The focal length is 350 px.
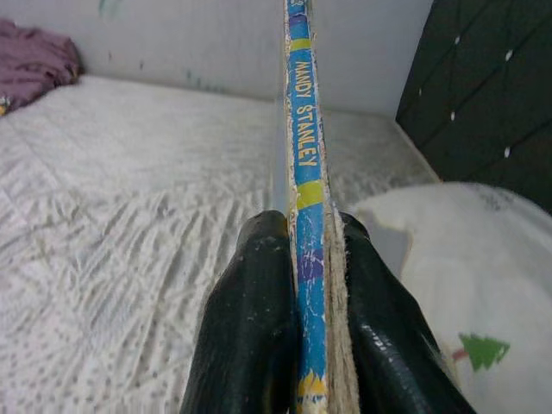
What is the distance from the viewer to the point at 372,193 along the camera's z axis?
891 mm

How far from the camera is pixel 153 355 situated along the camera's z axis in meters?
0.45

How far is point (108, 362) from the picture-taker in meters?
0.44

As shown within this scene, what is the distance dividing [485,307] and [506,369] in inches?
2.87

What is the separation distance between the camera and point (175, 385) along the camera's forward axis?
425mm

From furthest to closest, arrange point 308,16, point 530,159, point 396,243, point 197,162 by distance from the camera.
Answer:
point 197,162, point 530,159, point 396,243, point 308,16

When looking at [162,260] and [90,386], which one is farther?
[162,260]

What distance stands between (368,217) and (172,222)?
0.39 meters

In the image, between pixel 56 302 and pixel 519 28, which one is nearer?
pixel 56 302

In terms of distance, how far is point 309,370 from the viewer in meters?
0.06

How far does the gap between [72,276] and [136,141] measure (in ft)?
1.66

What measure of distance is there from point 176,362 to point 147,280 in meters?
0.16

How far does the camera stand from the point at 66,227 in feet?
2.08

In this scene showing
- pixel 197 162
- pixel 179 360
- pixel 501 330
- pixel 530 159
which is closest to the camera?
pixel 501 330

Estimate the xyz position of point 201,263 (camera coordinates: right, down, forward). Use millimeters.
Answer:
(-132, 99, 605)

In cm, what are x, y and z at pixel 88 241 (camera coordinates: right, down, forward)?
(-33.3, 6.2, 61.2)

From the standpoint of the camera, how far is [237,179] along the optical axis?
2.801 feet

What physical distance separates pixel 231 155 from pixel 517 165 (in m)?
0.67

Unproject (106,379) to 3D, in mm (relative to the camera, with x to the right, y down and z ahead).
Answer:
(-207, 209, 421)

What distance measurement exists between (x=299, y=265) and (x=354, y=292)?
0.01 meters

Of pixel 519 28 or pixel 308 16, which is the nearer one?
pixel 308 16

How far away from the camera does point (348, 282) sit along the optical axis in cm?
6.5

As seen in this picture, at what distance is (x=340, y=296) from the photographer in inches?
2.44
